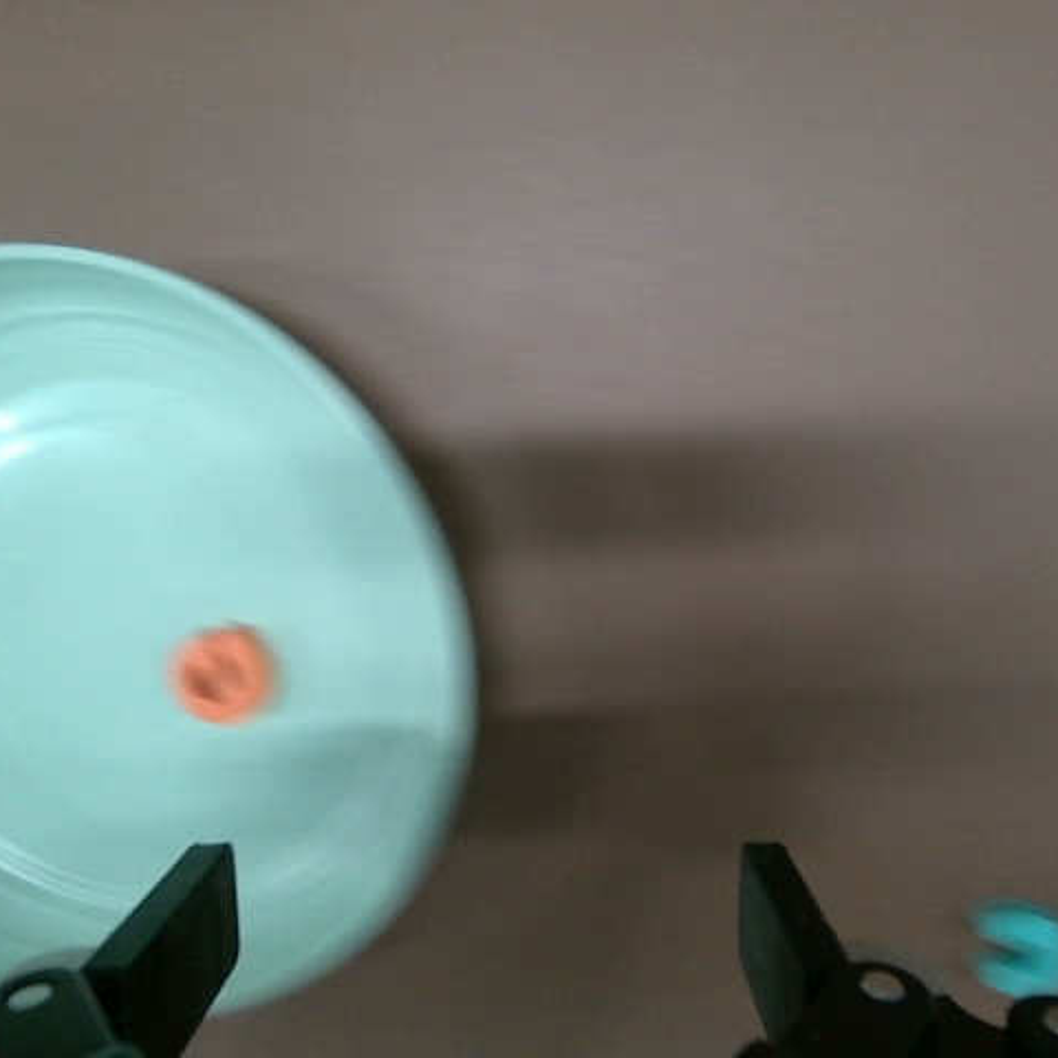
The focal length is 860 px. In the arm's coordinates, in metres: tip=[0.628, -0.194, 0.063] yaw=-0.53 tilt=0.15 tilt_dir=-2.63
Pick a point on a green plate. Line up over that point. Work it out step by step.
Green plate: pixel (93, 468)
Spot straight below the gripper: (524, 718)
Error right in the image: about -0.107 m
Error up in the image: about 0.070 m
Image right, in the arm's axes = (cos(yaw), sin(yaw)) = (cos(-0.53), sin(-0.53)) = (0.863, -0.506)
Image up, in the arm's axes = (-sin(yaw), cos(yaw)) = (0.506, 0.863)
Move = error right * image right + error up * image up = -0.107 * (0.863, -0.506) + 0.070 * (0.506, 0.863) = (-0.057, 0.115) m
Target = tip + move = (0.628, -0.194) + (-0.057, 0.115) = (0.571, -0.079) m
Distance to move = sqrt((-0.057)^2 + 0.115^2) = 0.128 m
Already lined up (within 0.02 m)? 0.128 >= 0.02, so no
